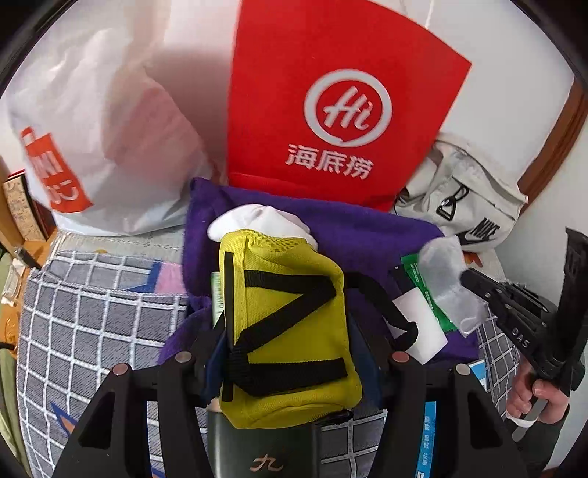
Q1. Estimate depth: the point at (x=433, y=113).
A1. 7 inches.

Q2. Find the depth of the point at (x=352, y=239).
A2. 11 inches.

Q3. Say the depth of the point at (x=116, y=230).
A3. 8 inches.

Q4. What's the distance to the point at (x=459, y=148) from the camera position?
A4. 9 inches.

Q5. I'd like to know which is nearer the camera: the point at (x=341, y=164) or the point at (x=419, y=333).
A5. The point at (x=419, y=333).

